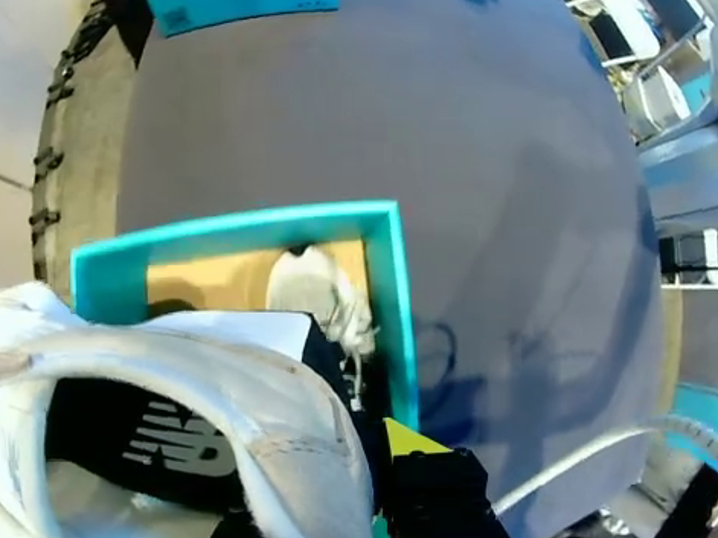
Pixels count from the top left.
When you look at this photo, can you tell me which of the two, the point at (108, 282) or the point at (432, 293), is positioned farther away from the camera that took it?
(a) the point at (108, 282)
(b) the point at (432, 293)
(b) the point at (432, 293)
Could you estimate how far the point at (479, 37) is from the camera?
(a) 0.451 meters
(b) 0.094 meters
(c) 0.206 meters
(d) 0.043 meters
(a) 0.451 meters
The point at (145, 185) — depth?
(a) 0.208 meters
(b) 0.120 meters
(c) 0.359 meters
(c) 0.359 meters
